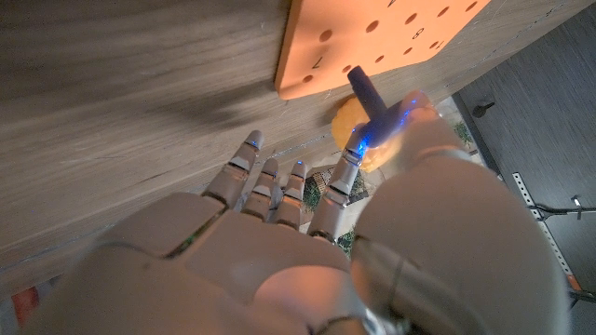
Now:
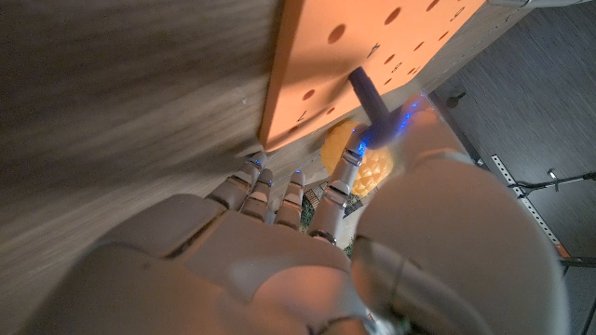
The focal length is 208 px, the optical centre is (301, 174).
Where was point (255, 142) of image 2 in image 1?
[269, 85]
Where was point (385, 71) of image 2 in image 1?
[405, 34]
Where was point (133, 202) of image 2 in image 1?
[153, 115]
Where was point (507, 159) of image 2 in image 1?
[530, 179]
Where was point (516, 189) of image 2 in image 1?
[534, 211]
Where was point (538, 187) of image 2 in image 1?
[559, 213]
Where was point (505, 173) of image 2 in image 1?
[524, 193]
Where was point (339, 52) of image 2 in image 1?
out of view
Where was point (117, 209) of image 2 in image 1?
[138, 118]
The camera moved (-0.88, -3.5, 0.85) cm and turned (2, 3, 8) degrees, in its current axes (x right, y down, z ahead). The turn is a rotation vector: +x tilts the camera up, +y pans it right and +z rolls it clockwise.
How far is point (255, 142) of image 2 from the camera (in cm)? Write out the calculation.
Same point in image 1: (269, 85)
Lens distortion: small, but non-square pixels can throw off triangulation
Depth by eye ≈ 16.9 cm
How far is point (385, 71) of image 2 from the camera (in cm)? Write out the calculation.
Same point in image 1: (405, 34)
Lens distortion: small, but non-square pixels can throw off triangulation
Depth by eye ≈ 16.9 cm
